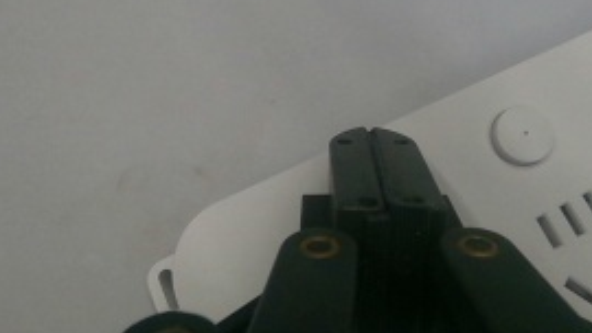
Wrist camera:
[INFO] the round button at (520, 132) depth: 114mm.
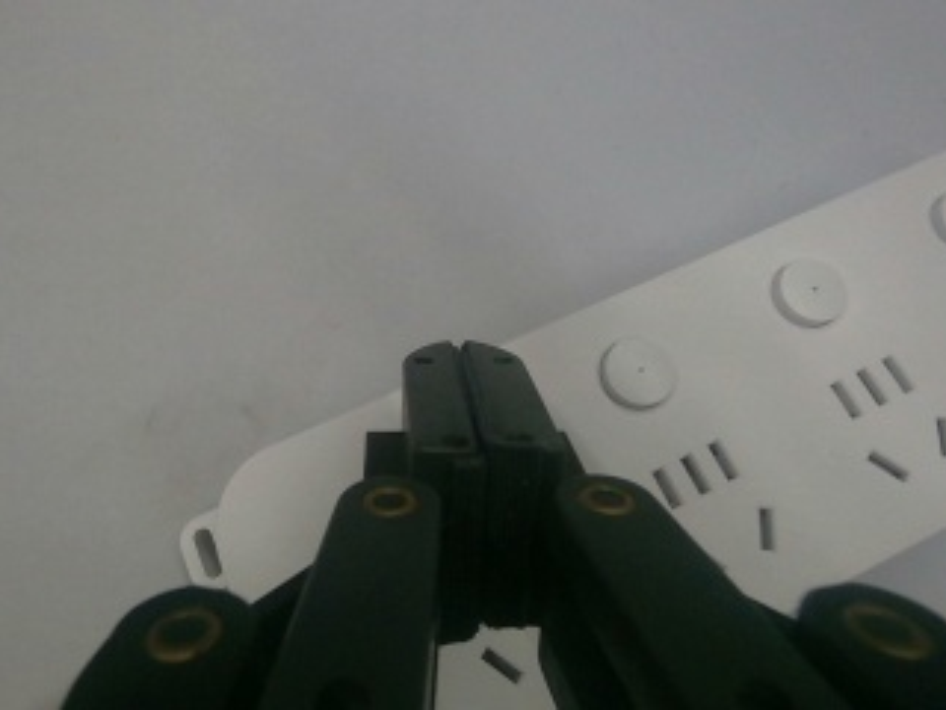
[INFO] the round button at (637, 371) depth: 129mm.
